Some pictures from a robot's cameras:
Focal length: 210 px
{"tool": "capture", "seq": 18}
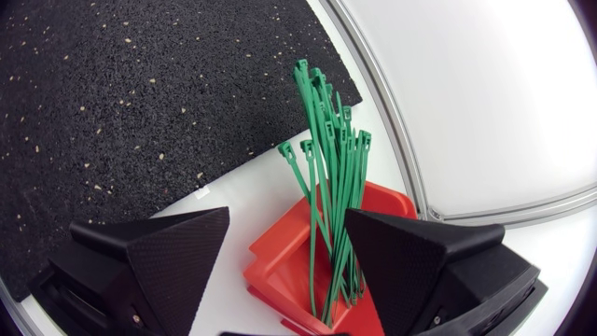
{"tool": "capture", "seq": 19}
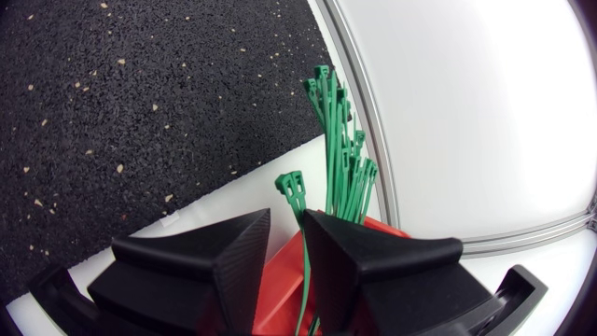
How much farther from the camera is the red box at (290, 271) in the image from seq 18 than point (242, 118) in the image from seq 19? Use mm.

46

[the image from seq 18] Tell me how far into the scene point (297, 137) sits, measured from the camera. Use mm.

262

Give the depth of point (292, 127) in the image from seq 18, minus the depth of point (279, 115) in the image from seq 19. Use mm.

36

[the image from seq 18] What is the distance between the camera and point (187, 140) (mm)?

172

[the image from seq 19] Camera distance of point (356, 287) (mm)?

43

